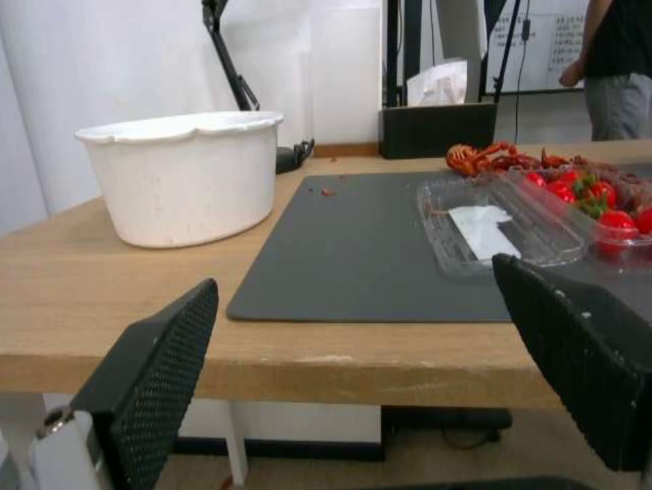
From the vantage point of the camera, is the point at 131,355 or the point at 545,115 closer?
the point at 131,355

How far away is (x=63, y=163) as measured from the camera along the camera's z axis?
0.91 meters

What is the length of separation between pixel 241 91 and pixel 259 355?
22.24 inches

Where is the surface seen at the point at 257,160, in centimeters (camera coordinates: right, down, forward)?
(-7.4, -6.8, 35.9)

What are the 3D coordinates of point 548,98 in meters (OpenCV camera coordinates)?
(1.803, -0.888, 2.716)

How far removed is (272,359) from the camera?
196 mm

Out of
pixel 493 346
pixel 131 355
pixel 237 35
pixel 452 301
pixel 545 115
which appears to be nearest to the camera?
pixel 131 355

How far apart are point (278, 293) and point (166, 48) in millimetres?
752

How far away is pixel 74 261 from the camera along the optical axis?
341 millimetres

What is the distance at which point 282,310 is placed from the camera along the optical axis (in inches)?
9.32

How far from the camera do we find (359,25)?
27.73 inches

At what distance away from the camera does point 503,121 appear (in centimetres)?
274.1

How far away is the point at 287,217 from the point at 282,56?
48.2 cm

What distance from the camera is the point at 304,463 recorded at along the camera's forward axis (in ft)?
3.49

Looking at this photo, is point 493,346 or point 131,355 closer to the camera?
point 131,355

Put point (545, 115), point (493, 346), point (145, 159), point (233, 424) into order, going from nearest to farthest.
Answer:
point (493, 346)
point (145, 159)
point (233, 424)
point (545, 115)

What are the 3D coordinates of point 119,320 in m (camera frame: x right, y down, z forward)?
(-0.152, 0.041, 0.244)

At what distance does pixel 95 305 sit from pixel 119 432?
242 mm

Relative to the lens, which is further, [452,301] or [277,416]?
[277,416]

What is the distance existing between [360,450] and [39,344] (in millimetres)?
992

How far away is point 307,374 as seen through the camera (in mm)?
193

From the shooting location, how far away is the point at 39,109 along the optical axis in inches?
34.35

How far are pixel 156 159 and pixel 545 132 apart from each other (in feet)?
10.66
